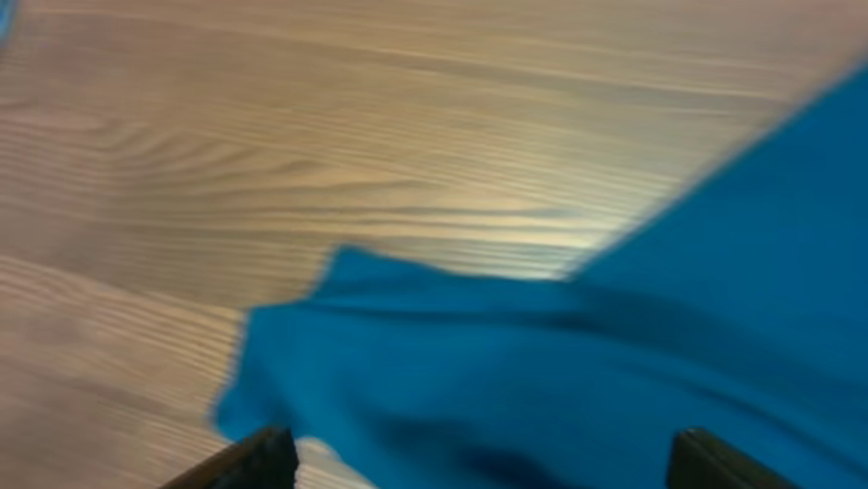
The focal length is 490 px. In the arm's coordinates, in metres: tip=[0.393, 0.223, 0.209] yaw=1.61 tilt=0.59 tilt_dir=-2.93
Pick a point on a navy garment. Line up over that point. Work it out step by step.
Navy garment: at (764, 325)
Spot straight below the gripper: (522, 380)
Offset right in the image ≈ 0.146 m
Offset up in the image ≈ 0.034 m
Image right, in the arm's axes = (cos(yaw), sin(yaw)) = (cos(1.61), sin(1.61)) = (-0.039, 0.999)
Image up, in the arm's axes = (-sin(yaw), cos(yaw)) = (-0.999, -0.039)
Move = offset right × image right + offset up × image up = 0.146 × (-0.039, 0.999) + 0.034 × (-0.999, -0.039) = (-0.040, 0.145) m
Target = tip + move = (0.393, 0.223) + (-0.040, 0.145) = (0.353, 0.368) m
Distance to move = √((-0.040)² + 0.145²) = 0.150 m
Lined up to begin with (within 0.02 m)? 0.150 ≥ 0.02, so no
